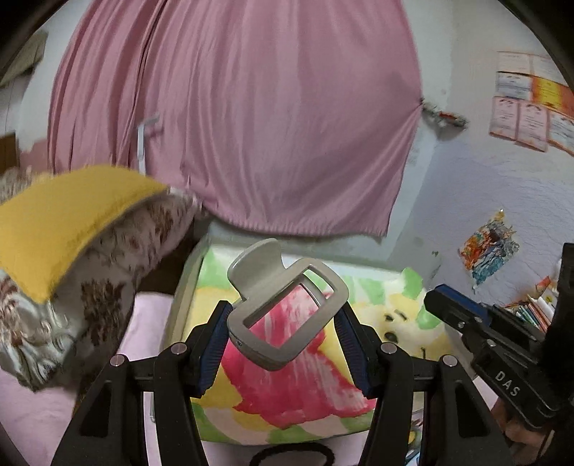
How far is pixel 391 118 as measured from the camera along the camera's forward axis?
0.99m

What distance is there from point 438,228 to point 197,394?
145.9cm

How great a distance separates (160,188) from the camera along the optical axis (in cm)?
64.5

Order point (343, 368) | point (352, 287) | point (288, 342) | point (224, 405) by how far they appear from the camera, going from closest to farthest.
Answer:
point (288, 342), point (224, 405), point (343, 368), point (352, 287)

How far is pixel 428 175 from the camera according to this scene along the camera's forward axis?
121.1cm

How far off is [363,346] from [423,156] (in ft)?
5.08

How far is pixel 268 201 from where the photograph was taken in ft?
4.06

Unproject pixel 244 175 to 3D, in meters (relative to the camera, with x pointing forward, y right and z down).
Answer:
(1.142, -0.210, -0.405)

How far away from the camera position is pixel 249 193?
1.20 m

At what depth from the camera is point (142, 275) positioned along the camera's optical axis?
0.48 m

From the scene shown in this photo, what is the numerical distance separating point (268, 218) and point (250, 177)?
267 millimetres

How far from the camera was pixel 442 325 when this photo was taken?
25.5 centimetres

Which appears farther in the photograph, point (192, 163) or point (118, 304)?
point (192, 163)

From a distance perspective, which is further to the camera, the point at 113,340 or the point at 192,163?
the point at 192,163

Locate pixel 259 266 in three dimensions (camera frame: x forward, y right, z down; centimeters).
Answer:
(11.1, -1.2, 0.8)

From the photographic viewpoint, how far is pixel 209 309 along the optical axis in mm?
221

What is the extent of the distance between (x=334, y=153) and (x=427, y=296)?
1.11m
